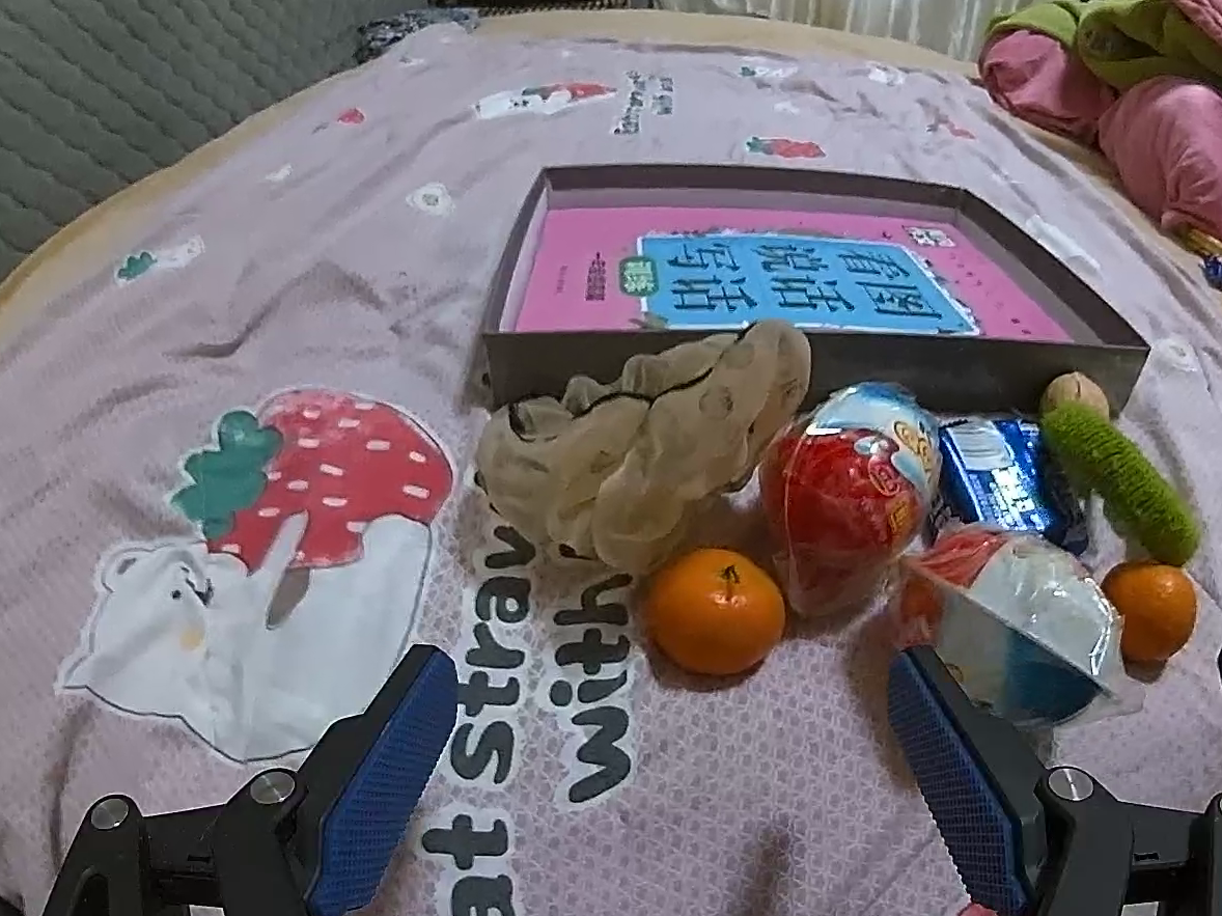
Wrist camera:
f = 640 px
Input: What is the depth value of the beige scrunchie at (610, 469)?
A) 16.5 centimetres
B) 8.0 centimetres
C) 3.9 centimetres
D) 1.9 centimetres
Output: A
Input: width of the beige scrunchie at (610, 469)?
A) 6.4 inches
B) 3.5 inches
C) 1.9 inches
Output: C
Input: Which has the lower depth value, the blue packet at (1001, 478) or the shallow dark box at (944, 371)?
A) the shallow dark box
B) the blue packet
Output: B
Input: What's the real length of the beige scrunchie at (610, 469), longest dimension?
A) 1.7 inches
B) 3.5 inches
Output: B
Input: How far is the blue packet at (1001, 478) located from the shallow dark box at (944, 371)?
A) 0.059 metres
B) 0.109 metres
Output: A
